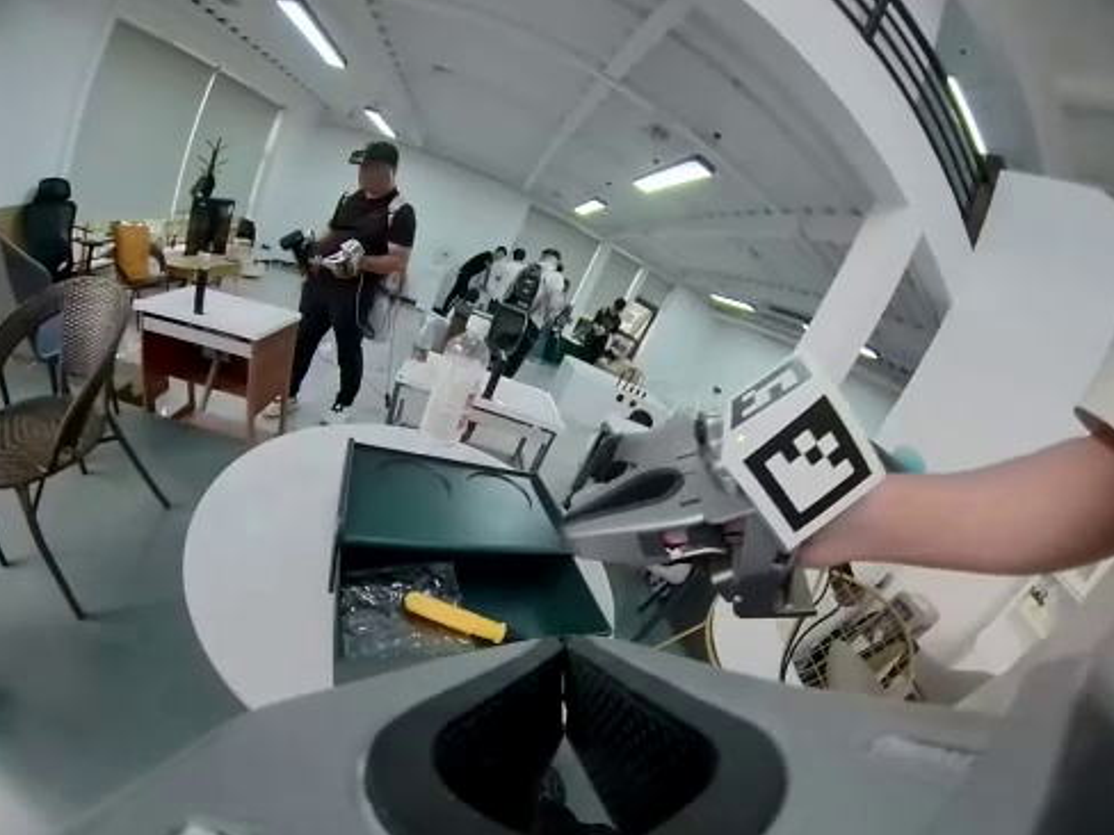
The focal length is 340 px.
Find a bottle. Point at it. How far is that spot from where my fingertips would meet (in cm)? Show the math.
Where the fingertips would meet: at (592, 626), depth ≈ 11.0 cm
Bottle: at (466, 354), depth ≈ 43.8 cm
Forward = object depth − fingertip depth = 43.8 − 11.0 = 32.8 cm
Right of the fingertips ≈ -14.4 cm
Down from the fingertips ≈ -20.6 cm
Total distance = √(forward² + right² + down²) = √(32.8² + (-14.4)² + (-20.6)²) = 41.3 cm
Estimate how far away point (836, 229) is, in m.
1.96
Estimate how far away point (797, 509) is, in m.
0.15
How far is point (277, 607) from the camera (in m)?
0.23
